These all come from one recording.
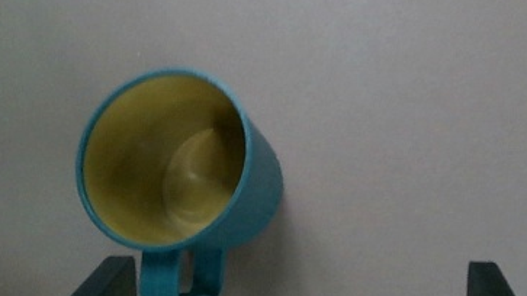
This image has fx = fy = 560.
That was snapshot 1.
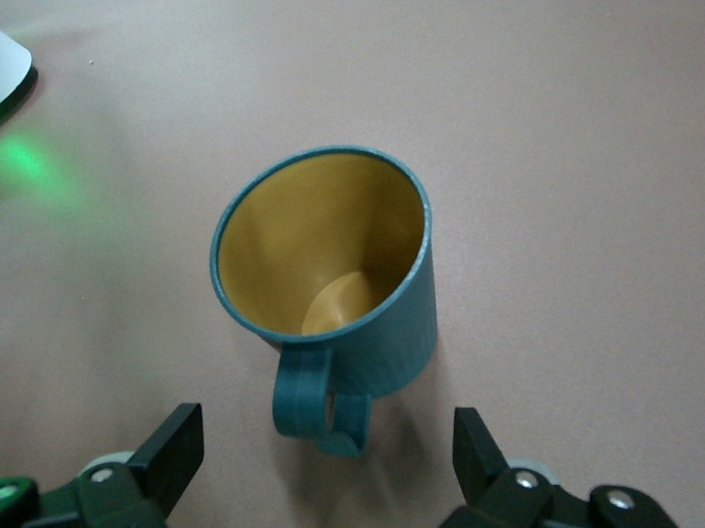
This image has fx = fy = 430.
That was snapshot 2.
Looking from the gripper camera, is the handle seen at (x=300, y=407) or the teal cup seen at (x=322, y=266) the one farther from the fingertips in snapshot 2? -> The teal cup.
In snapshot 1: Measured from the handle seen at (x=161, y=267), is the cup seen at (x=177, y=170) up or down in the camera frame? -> Up.
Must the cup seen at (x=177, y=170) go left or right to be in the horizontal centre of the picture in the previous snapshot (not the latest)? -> Right.
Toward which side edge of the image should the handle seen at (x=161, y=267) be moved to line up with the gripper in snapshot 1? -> Right.
